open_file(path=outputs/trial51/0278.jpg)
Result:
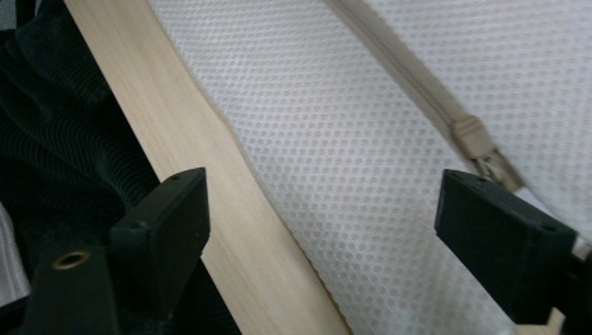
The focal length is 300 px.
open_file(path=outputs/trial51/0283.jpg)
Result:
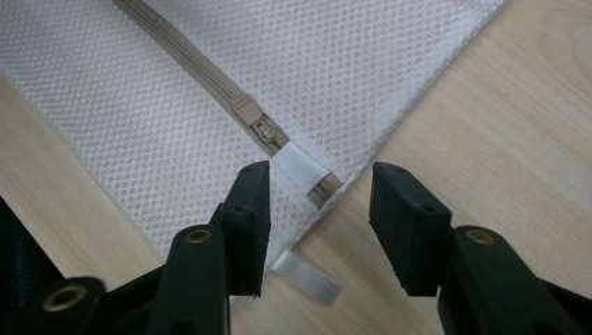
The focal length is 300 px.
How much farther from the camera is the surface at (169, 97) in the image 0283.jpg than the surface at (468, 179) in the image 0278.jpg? 7.8 cm
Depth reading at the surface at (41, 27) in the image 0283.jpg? 18.2 cm
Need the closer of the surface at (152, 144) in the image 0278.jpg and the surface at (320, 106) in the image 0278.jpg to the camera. the surface at (320, 106) in the image 0278.jpg
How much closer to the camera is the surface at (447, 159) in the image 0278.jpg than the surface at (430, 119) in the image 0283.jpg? 2.2 cm
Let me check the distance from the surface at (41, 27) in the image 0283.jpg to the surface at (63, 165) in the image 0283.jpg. 8.9 cm
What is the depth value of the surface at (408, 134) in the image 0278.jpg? 12.9 cm
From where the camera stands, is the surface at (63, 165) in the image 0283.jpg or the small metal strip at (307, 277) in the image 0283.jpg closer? the small metal strip at (307, 277) in the image 0283.jpg
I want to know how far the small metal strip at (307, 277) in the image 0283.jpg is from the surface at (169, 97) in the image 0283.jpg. 11.8 cm
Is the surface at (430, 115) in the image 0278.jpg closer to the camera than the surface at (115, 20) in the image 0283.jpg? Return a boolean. true
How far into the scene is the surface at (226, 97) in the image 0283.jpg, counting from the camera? 16.0 cm
